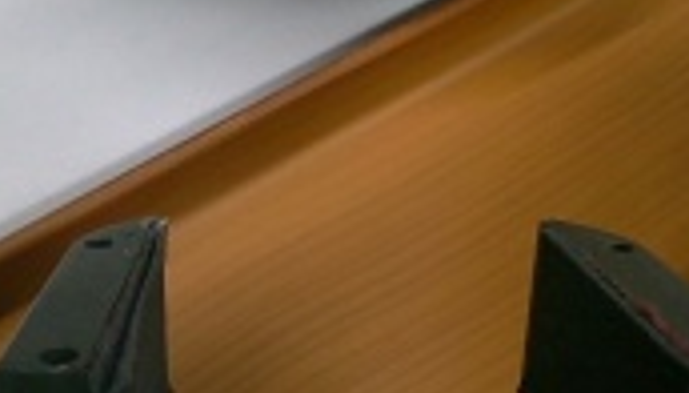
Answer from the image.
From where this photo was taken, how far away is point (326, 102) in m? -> Around 0.143 m.
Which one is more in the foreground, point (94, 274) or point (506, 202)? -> Closer: point (94, 274)
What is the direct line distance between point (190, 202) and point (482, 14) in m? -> roughly 0.062 m
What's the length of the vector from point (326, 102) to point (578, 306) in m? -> Approximately 0.064 m.
